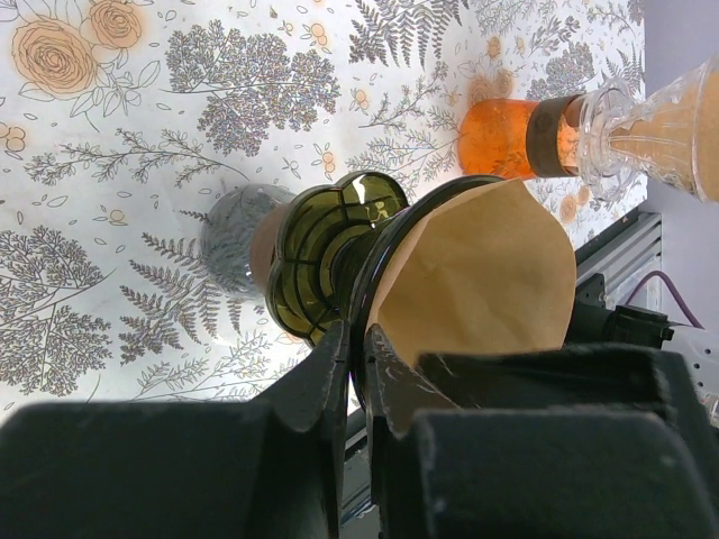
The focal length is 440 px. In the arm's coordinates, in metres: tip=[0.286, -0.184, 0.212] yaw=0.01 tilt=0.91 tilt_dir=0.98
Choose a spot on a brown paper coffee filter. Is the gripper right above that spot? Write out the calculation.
Brown paper coffee filter: at (480, 280)
Where the gripper would land: (355, 330)
Gap right in the image ≈ 0.070 m
Gap up in the image ≈ 0.010 m
Image right, in the arm's axes = (cos(yaw), sin(yaw)) = (cos(0.01), sin(0.01)) = (1.000, 0.010)
Image up, in the arm's axes = (-sin(yaw), cos(yaw)) = (-0.010, 1.000)
Move = gap right * image right + gap up * image up = 0.070 * (1.000, 0.010) + 0.010 * (-0.010, 1.000) = (0.070, 0.011) m
New position = tip + move = (0.286, -0.184) + (0.070, 0.011) = (0.356, -0.173) m
Distance to move = sqrt(0.070^2 + 0.011^2) = 0.071 m
Lined up (within 0.02 m)? 0.071 >= 0.02, so no
